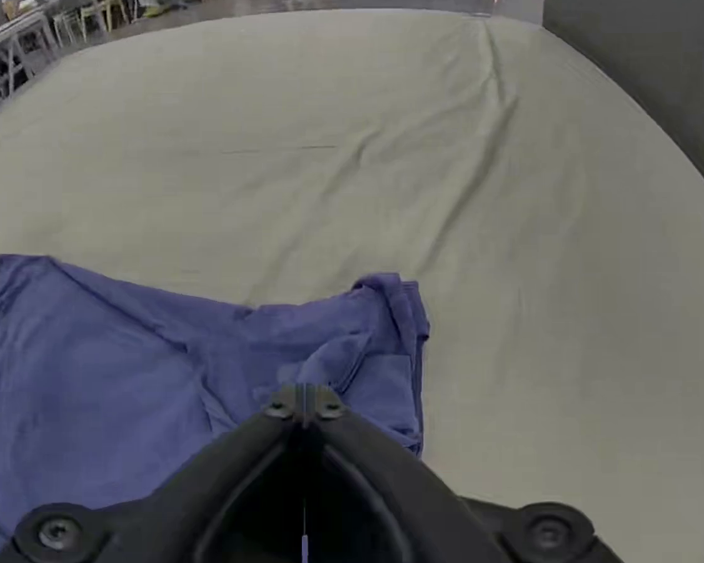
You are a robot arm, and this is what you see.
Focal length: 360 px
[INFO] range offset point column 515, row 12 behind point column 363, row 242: 2614 millimeters
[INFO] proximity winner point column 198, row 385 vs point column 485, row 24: Point column 198, row 385
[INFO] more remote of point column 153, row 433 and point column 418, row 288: Point column 418, row 288
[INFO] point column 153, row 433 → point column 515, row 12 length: 4601 millimeters
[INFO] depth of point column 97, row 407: 243 millimeters
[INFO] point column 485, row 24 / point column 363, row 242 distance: 968 millimeters
